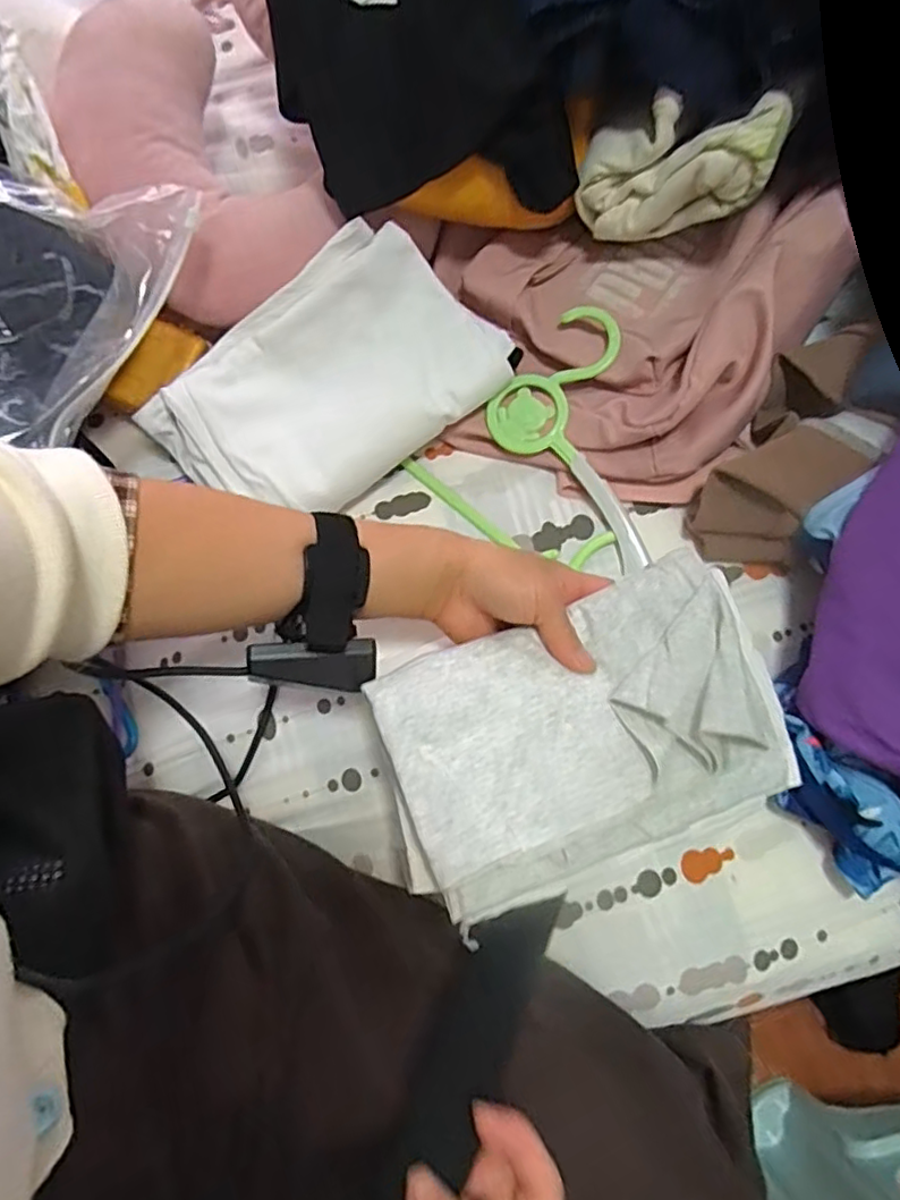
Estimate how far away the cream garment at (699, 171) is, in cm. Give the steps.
Edge pixels: (579, 166), (774, 166)
True size ≈ 13.5 cm
Apparent size = 774 − 579 = 195 px
Focal length ≈ 680 px
Depth = focal length × true size ÷ apparent size = 680 × 13.5 ÷ 195 = 47.1 cm
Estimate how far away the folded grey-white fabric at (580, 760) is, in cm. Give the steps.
Edge pixels: (400, 818), (765, 666)
True size ≈ 21.4 cm
Apparent size = √((765 − 400)² + (818 − 666)²) = 395 px
Depth = focal length × true size ÷ apparent size = 680 × 21.4 ÷ 395 = 36.8 cm
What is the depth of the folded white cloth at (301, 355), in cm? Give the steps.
Edge pixels: (183, 475), (426, 261)
True size ≈ 22.4 cm
Apparent size = √((426 − 183)² + (475 − 261)²) = 324 px
Depth = focal length × true size ÷ apparent size = 680 × 22.4 ÷ 324 = 47.0 cm
